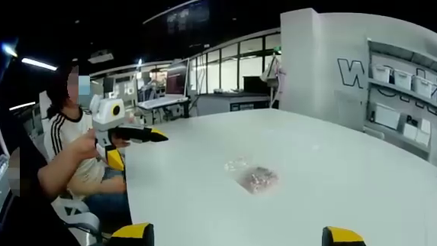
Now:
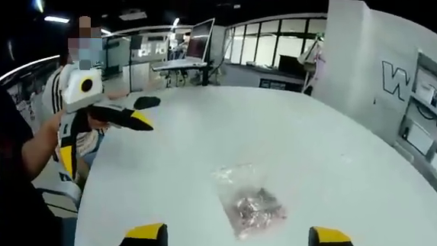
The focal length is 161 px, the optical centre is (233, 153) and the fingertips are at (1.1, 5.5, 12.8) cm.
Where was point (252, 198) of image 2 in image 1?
[253, 172]
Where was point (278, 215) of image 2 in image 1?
[272, 176]
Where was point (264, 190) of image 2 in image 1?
[260, 167]
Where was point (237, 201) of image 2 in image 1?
[244, 175]
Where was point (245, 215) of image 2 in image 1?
[253, 179]
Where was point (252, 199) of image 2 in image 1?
[254, 173]
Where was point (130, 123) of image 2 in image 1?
[150, 137]
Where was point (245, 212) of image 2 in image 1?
[252, 177]
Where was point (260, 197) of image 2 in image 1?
[258, 170]
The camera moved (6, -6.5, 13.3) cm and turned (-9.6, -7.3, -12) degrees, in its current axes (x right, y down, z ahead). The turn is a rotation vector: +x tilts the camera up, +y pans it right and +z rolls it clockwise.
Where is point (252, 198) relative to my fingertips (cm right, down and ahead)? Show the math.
Same point in image 1: (253, 172)
Lens distortion: small
Without the rotation = (253, 172) rotated by (9.6, 7.3, 12) degrees = (272, 151)
Shift in y = 151 - 198 = -47 px
Pixels from centre = 151 - 153 = -2 px
Depth = (focal length · move down - pixels from centre · move ahead) / shift = (161 · (-6.5) - (-2) · 13.3) / (-47) = (-1046.5 - (-26.6)) / (-47) = -1019.9 / (-47) = 21.7 cm
Right of the camera = (x - centre x) · depth / focal length = (252 - 233) · 21.7 / 161 = 2.6 cm
Down from the camera = (y - centre y) · depth / focal length = (198 - 153) · 21.7 / 161 = 6.1 cm
From the fingertips = (right, down, depth) - fingertips = (2.6, 6.1, 21.7) - (1.1, 5.5, 12.8) = (1.5, 0.6, 8.9) cm
Between the fingers? no
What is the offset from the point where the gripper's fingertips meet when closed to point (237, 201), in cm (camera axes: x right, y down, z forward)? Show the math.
Same point in image 1: (244, 175)
Lens distortion: small
Without the rotation = (244, 175) rotated by (9.6, 7.3, 12) degrees = (263, 152)
Shift in y = 152 - 201 = -49 px
Pixels from centre = 152 - 153 = -1 px
Depth = (focal length · move down - pixels from centre · move ahead) / shift = (161 · (-6.5) - (-1) · 13.3) / (-49) = (-1046.5 - (-13.3)) / (-49) = -1033.2 / (-49) = 21.1 cm
Right of the camera ≈ 0.5 cm
Down from the camera ≈ 6.5 cm
From the fingertips = (right, down, depth) - fingertips = (0.5, 6.5, 21.1) - (1.1, 5.5, 12.8) = (-0.6, 1.0, 8.3) cm
Between the fingers? no
